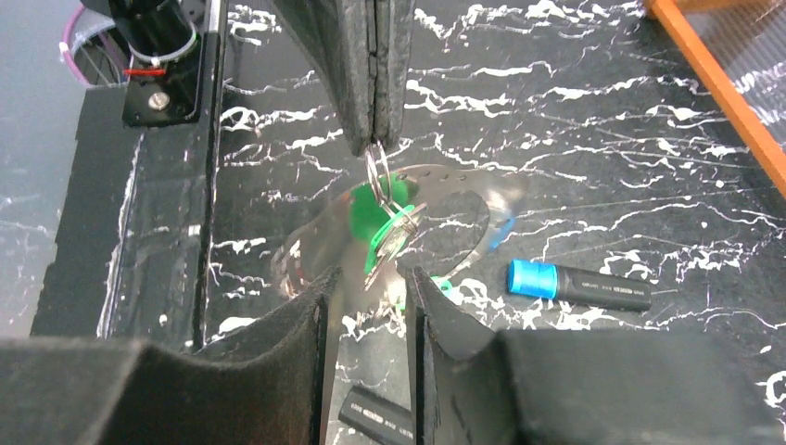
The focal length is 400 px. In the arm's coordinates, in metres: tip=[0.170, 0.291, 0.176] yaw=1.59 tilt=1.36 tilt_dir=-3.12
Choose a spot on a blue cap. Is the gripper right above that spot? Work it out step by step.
Blue cap: pixel (533, 278)
Going straight down, the gripper lands at: (381, 355)
Error right in the image ≈ 0.113 m
Error up in the image ≈ 0.051 m
Image right, in the arm's axes = (cos(yaw), sin(yaw)) = (cos(1.59), sin(1.59)) = (-0.019, 1.000)
Image up, in the arm's axes = (-sin(yaw), cos(yaw)) = (-1.000, -0.019)
Move = error right × image right + error up × image up = 0.113 × (-0.019, 1.000) + 0.051 × (-1.000, -0.019) = (-0.053, 0.112) m
New position = tip + move = (0.170, 0.291) + (-0.053, 0.112) = (0.117, 0.403) m
Distance to move = √((-0.053)² + 0.112²) = 0.124 m
Lined up (within 0.02 m)? 0.124 ≥ 0.02, so no
